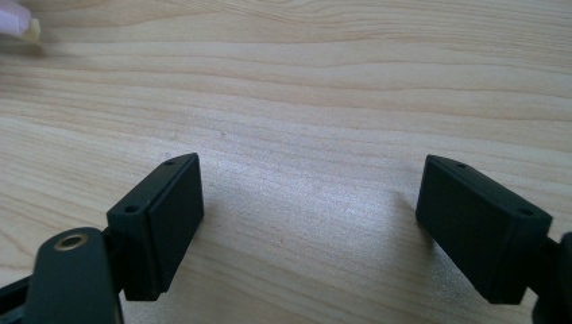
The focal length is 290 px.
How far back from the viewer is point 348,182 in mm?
106

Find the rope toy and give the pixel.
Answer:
(20,23)

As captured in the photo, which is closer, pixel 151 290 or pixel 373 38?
pixel 151 290

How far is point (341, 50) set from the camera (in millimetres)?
138

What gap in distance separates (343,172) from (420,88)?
0.06 m

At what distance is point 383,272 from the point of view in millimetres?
91

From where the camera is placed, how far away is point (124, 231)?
2.38 inches

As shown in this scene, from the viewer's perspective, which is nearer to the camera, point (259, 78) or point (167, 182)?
point (167, 182)

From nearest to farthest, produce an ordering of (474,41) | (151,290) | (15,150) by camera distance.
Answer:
(151,290), (15,150), (474,41)

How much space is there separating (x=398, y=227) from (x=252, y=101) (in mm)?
75

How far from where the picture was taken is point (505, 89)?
4.99 inches

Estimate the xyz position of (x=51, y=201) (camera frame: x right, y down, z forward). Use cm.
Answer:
(-8.3, 1.4, 10.4)

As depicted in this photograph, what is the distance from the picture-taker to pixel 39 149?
0.11 metres

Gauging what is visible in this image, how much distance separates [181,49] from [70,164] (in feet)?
0.23

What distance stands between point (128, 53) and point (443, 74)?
0.478 ft

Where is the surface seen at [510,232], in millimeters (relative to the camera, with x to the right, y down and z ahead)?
(44, 14, 57)

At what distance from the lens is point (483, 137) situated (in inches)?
4.53

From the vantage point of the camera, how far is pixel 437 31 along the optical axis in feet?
0.47
